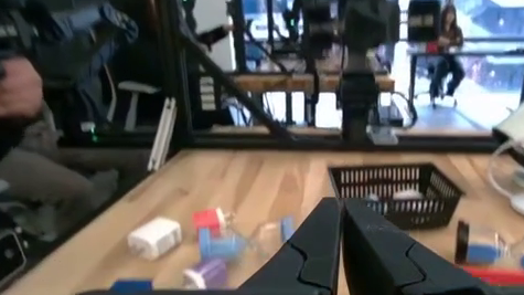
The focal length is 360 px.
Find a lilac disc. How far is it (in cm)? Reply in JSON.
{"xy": [206, 275], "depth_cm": 33.2}
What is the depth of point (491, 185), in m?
0.572
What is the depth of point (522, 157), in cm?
55.1
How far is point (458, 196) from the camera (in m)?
0.426
